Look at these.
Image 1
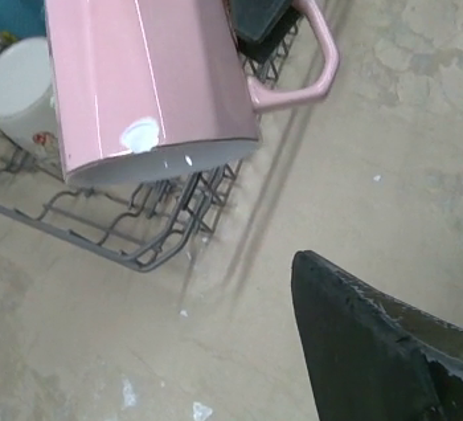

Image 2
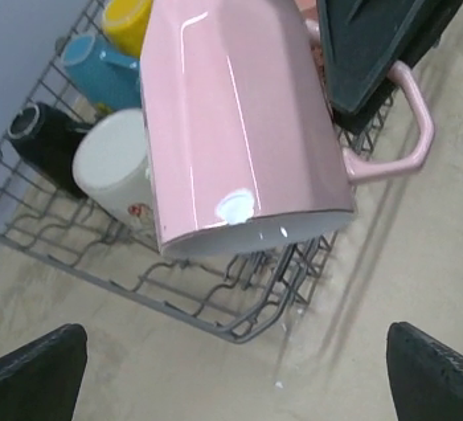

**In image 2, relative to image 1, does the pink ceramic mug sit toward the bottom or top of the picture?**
bottom

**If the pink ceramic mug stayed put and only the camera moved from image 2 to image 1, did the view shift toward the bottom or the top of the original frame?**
the bottom

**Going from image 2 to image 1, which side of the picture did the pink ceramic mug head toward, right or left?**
left

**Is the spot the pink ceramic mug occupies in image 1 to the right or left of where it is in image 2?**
left

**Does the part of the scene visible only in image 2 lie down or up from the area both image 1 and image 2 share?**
up

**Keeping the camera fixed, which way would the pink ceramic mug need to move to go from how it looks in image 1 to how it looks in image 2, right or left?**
right

